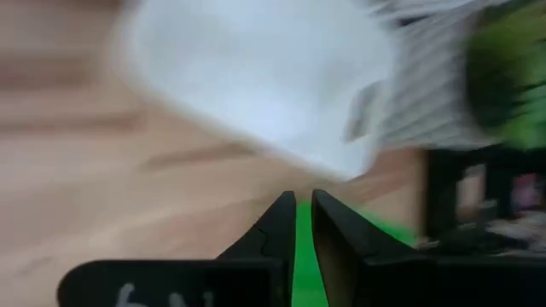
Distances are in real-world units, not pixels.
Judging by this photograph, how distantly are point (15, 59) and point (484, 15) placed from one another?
435 millimetres

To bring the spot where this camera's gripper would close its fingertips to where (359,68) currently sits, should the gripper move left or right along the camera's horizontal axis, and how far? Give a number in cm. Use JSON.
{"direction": "right", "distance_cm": 8.8}

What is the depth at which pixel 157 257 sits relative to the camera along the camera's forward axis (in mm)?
235

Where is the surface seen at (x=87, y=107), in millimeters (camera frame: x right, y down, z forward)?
(-138, -35, 201)

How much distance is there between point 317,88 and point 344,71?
0.036 m

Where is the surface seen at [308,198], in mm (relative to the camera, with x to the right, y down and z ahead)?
(39, 51, 328)

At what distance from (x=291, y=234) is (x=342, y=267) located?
0.051ft

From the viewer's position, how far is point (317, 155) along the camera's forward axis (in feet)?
1.087

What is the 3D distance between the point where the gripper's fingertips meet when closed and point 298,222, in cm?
20.9

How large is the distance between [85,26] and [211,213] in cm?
17.8

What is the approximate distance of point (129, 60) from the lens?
214 millimetres

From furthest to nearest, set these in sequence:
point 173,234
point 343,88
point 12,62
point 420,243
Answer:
point 420,243, point 343,88, point 173,234, point 12,62

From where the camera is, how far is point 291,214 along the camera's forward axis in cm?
8.2

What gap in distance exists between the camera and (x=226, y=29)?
25.0 centimetres

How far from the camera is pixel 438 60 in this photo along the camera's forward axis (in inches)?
12.41

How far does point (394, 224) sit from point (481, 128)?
191 millimetres

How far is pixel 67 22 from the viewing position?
191mm

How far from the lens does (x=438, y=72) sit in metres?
0.314

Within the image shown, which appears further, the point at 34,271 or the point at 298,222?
the point at 298,222

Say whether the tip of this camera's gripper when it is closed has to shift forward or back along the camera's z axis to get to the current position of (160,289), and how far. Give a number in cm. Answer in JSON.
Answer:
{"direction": "back", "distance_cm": 7.3}

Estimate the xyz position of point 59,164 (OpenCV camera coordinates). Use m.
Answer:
(-0.153, 0.007, 0.194)

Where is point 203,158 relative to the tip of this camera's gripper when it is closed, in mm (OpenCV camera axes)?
(-77, -15, 144)

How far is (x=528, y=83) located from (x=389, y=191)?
0.679 ft

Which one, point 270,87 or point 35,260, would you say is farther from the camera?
point 270,87

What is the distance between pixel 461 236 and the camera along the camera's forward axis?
495 millimetres

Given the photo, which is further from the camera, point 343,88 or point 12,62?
point 343,88

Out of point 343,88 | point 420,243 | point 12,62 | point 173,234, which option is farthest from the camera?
point 420,243
